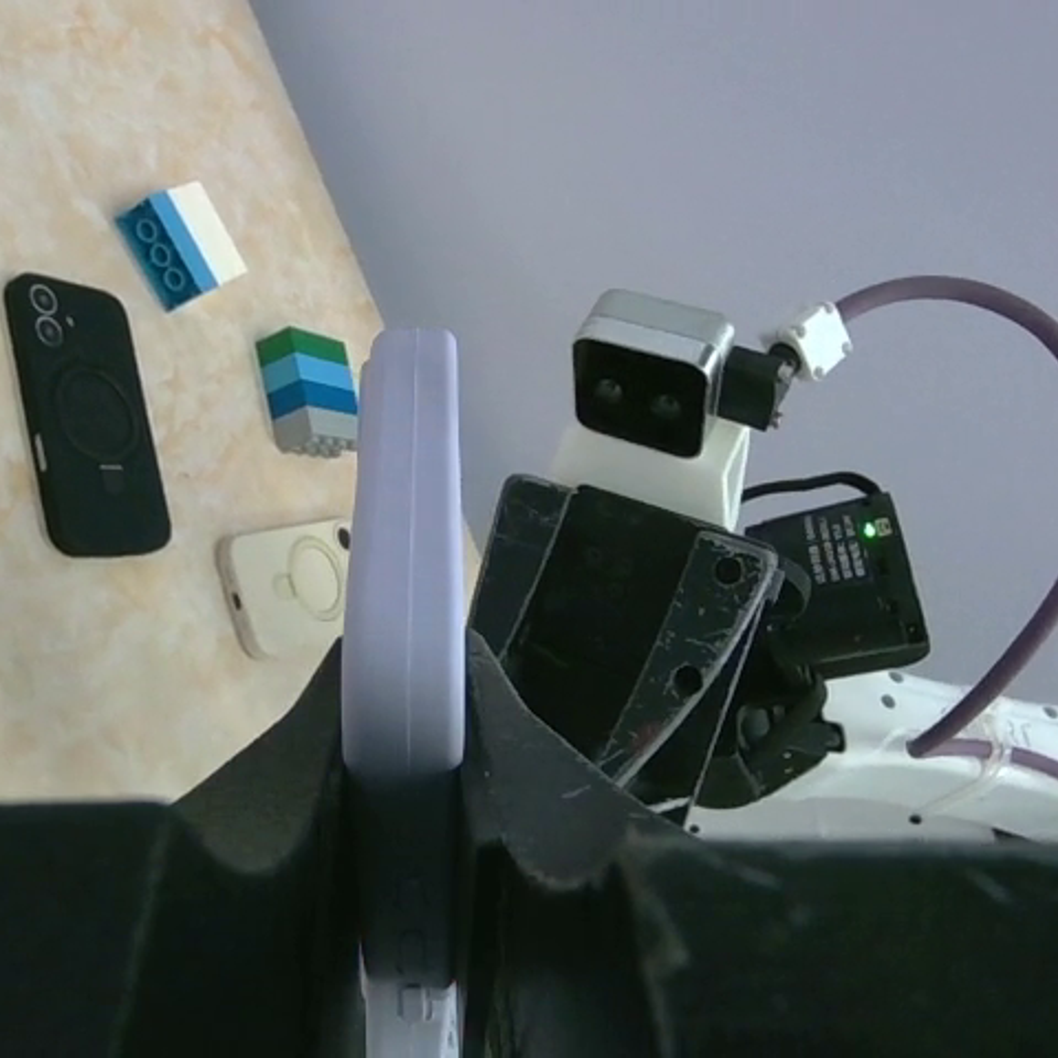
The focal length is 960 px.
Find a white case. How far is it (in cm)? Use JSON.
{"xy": [283, 567], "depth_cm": 60.1}
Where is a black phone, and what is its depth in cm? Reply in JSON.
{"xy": [69, 325], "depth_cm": 50.4}
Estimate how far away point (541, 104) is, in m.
0.777
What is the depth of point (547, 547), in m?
0.284
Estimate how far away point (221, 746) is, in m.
0.528
